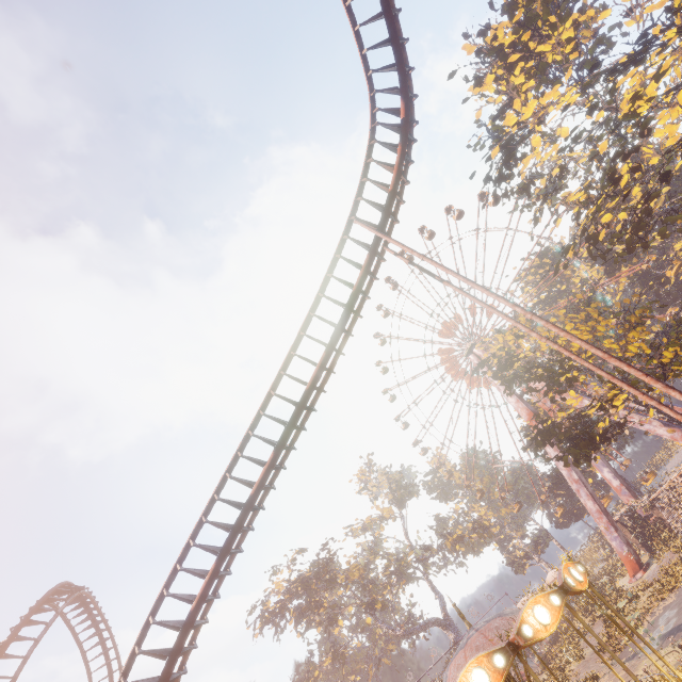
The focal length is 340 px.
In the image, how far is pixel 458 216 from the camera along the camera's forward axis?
5050 centimetres

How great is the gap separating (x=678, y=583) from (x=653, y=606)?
2426mm

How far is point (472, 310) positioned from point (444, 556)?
44.4 m

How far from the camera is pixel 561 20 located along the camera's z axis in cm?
2452

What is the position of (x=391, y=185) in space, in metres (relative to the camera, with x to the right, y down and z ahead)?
(2.11, -6.45, 14.20)

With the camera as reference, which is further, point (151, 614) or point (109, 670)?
point (109, 670)

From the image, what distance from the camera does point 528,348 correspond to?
27.9 meters

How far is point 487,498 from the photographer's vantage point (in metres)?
71.9

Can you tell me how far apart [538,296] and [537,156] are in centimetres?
4758

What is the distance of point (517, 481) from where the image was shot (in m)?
69.6

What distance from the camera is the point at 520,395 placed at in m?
43.2

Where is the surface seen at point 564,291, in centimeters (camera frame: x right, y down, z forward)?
(4358, -967, 6656)

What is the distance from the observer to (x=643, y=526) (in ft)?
112

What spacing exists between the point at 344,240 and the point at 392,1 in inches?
401

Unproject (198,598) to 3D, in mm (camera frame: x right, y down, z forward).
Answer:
(-5241, 9481, 12562)

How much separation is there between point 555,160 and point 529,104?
258 inches

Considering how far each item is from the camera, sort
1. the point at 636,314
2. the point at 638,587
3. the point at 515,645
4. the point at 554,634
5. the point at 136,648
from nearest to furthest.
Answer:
the point at 515,645
the point at 136,648
the point at 636,314
the point at 638,587
the point at 554,634

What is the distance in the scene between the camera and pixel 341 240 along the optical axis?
14250mm

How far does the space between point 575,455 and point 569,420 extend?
470 cm

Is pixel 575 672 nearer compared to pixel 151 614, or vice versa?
pixel 151 614

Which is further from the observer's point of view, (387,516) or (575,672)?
(387,516)

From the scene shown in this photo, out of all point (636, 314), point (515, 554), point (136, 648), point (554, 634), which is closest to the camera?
point (136, 648)

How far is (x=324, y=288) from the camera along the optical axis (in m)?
14.2
